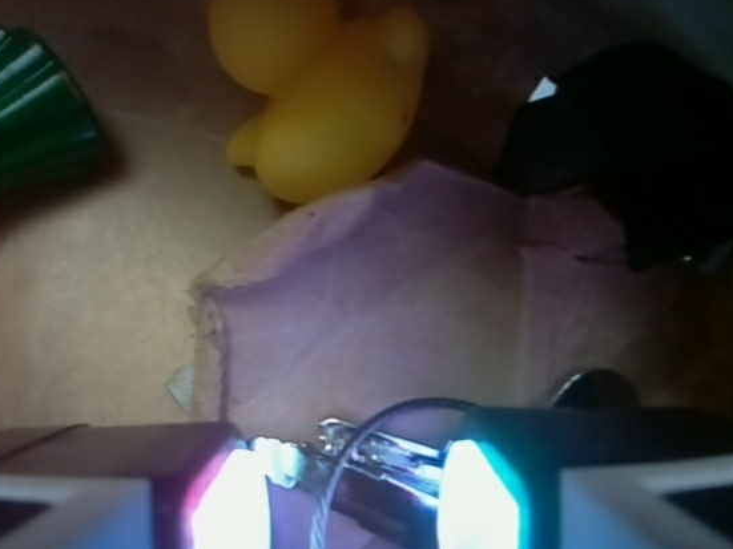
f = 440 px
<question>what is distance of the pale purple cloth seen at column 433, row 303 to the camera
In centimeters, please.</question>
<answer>6.9</answer>
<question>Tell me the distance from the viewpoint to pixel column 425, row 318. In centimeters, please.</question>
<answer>6.8</answer>
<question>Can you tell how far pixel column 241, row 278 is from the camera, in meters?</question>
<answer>0.062</answer>
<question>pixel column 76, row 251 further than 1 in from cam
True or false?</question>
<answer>True</answer>
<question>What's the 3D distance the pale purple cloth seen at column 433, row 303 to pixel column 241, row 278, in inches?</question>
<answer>1.2</answer>
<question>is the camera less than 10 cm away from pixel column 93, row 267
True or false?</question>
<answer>True</answer>
